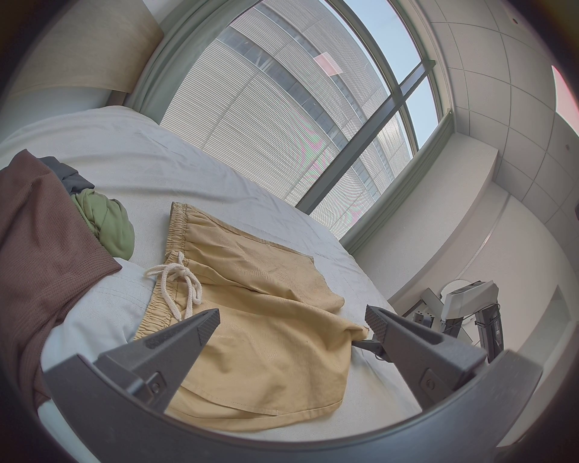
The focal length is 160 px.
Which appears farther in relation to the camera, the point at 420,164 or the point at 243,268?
the point at 420,164

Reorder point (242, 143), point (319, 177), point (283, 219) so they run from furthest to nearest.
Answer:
point (319, 177) > point (242, 143) > point (283, 219)

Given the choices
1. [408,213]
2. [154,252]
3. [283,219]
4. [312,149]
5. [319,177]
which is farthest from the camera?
[408,213]

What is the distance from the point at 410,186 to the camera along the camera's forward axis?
169.5 cm

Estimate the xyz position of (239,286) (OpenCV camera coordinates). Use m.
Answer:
(-0.077, 0.085, 0.230)

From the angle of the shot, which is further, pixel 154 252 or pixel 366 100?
pixel 366 100

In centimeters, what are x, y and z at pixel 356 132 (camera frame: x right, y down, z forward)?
(66.2, -96.9, 129.3)

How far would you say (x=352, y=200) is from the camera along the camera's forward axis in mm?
1680

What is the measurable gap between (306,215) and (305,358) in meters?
1.216

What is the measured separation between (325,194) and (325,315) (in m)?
1.299

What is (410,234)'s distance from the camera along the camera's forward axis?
1.650m

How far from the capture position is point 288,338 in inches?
8.77

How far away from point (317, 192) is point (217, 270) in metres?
1.344

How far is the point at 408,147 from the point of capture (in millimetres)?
1533

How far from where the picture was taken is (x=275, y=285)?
0.266 meters

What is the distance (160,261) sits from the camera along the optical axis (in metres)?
0.188

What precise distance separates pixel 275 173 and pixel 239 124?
0.478 meters

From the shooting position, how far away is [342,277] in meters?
0.707

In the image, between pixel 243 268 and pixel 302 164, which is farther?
pixel 302 164

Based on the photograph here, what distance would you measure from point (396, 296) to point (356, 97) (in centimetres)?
233.6

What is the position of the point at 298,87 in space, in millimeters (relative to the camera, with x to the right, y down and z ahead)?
(67, -1069, 899)

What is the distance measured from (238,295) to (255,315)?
4.1 centimetres

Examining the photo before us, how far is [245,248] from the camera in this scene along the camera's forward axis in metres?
0.344
